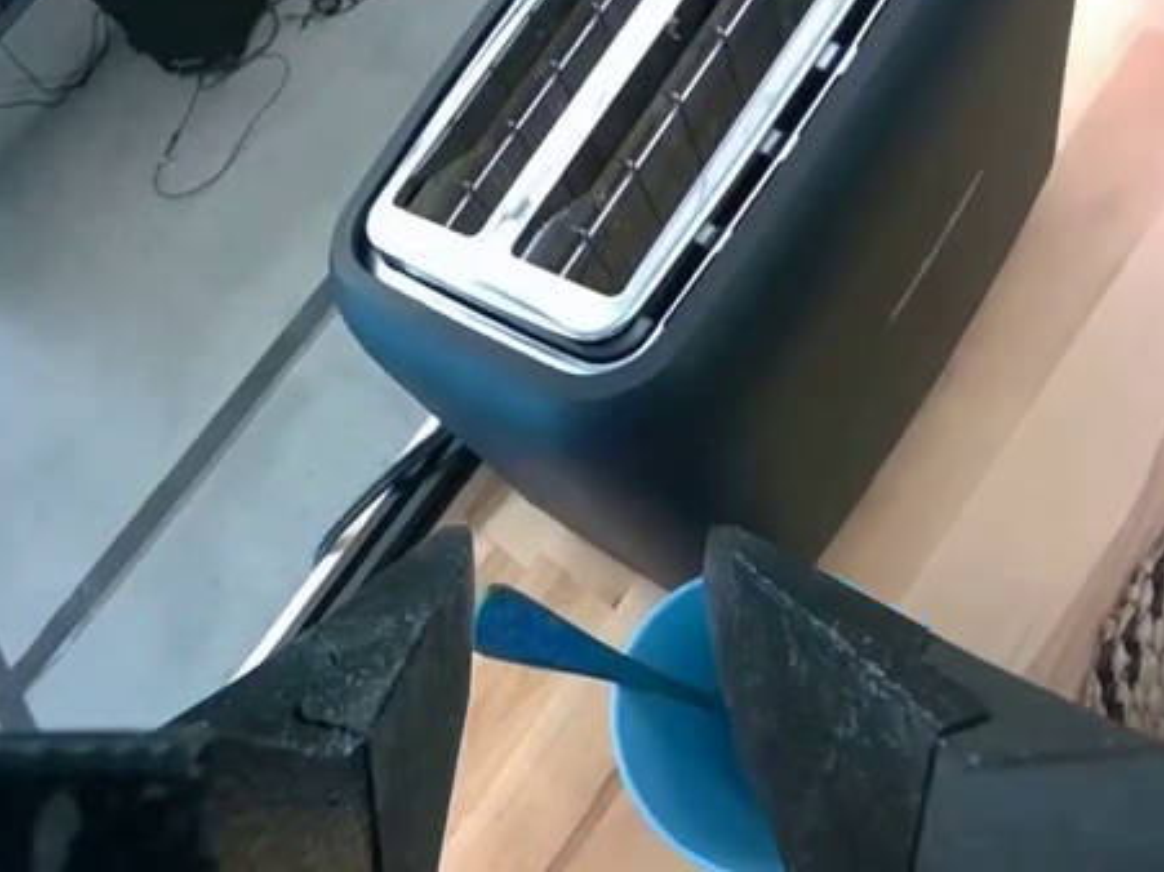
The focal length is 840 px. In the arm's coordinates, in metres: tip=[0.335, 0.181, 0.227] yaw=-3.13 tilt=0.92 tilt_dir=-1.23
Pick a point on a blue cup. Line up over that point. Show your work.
Blue cup: pixel (716, 767)
Spot straight below the gripper: (805, 760)
Error right in the image ≈ -0.020 m
Error up in the image ≈ -0.007 m
Image right, in the arm's axes = (cos(yaw), sin(yaw)) = (cos(-3.13), sin(-3.13)) = (-1.000, -0.012)
Image up, in the arm's axes = (-sin(yaw), cos(yaw)) = (0.012, -1.000)
Move = error right * image right + error up * image up = -0.020 * (-1.000, -0.012) + (-0.007) * (0.012, -1.000) = (0.020, 0.007) m
New position = tip + move = (0.335, 0.181) + (0.020, 0.007) = (0.355, 0.188) m
Length of the move = sqrt(0.020^2 + 0.007^2) = 0.021 m
Lined up before moving (within 0.02 m)? 0.021 >= 0.02, so no
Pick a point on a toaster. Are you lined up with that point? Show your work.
Toaster: pixel (716, 230)
Spot straight below the gripper: (805, 760)
Error right in the image ≈ 0.016 m (measured in the arm's xy plane; from this camera angle, the point appears left of the landing spot)
Error up in the image ≈ 0.094 m
Image right, in the arm's axes = (cos(yaw), sin(yaw)) = (cos(-3.13), sin(-3.13)) = (-1.000, -0.012)
Image up, in the arm's axes = (-sin(yaw), cos(yaw)) = (0.012, -1.000)
Move = error right * image right + error up * image up = 0.016 * (-1.000, -0.012) + 0.094 * (0.012, -1.000) = (-0.015, -0.094) m
New position = tip + move = (0.335, 0.181) + (-0.015, -0.094) = (0.320, 0.087) m
Length of the move = sqrt((-0.015)^2 + (-0.094)^2) = 0.095 m
Lined up (within 0.02 m)? 0.095 >= 0.02, so no
